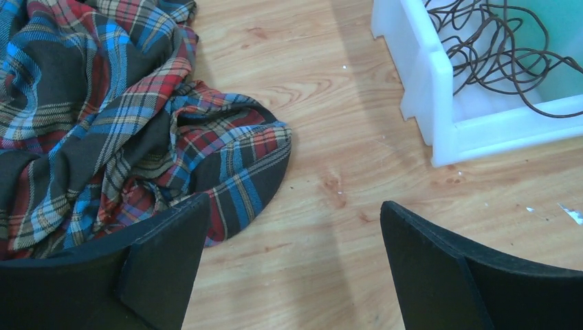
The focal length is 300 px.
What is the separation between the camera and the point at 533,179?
0.216 meters

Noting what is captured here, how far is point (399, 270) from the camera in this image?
123 millimetres

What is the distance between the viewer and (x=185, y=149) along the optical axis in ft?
0.753

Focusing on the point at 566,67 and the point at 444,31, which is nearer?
the point at 566,67

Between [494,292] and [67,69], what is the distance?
0.273 meters

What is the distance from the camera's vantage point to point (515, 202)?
0.695 ft

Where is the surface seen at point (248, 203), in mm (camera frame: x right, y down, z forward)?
(-36, 26, 224)

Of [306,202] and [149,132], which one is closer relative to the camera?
[149,132]

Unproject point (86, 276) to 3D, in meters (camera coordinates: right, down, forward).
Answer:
(-0.045, 0.023, 0.063)

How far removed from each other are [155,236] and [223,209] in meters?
0.129

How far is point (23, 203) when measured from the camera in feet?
0.621

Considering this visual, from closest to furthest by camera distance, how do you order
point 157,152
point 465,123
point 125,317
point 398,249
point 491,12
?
1. point 125,317
2. point 398,249
3. point 465,123
4. point 157,152
5. point 491,12

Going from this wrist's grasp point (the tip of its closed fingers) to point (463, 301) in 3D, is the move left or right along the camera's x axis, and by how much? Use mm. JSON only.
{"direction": "right", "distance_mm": 44}

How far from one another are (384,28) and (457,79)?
77 mm

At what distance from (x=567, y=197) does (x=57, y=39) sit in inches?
14.98

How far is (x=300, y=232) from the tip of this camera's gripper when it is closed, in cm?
8.1

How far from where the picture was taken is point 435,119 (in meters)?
0.185

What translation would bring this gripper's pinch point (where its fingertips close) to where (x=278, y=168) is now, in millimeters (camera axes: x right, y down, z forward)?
(-13, -18, 76)

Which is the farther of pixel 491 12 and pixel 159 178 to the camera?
pixel 491 12

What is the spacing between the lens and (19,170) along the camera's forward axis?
191mm

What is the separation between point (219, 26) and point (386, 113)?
7.77 inches

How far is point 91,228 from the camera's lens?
0.200m

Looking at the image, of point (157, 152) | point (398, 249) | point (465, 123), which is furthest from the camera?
point (157, 152)

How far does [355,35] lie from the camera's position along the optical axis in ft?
0.930

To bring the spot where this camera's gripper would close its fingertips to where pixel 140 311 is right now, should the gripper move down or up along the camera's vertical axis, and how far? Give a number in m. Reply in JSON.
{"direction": "down", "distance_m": 0.024}

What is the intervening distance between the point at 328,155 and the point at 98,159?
0.533 ft

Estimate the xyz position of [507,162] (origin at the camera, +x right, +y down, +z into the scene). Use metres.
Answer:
(0.160, -0.004, 0.222)
